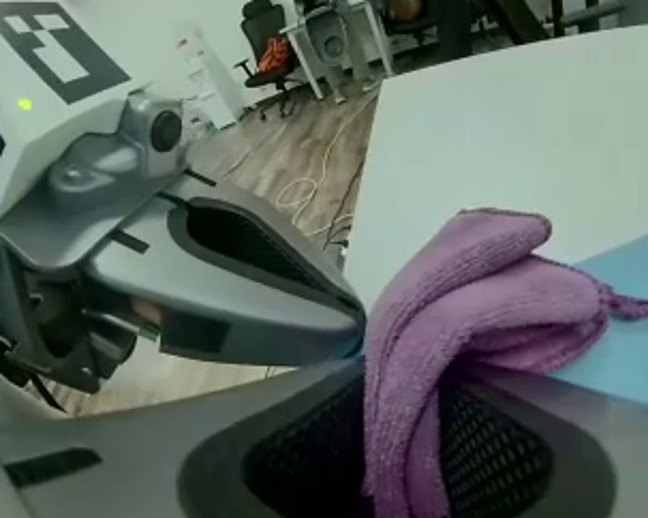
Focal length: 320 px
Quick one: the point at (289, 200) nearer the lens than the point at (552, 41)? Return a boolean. false
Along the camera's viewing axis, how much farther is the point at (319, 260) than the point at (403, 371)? roughly 6.6 centimeters
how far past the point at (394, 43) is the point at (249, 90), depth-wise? roughly 85.9 centimeters
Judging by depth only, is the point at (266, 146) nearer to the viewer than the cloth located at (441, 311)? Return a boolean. false
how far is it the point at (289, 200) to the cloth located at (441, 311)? roughly 194.1 centimeters
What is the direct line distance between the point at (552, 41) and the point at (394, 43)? roughly 328.7 centimeters
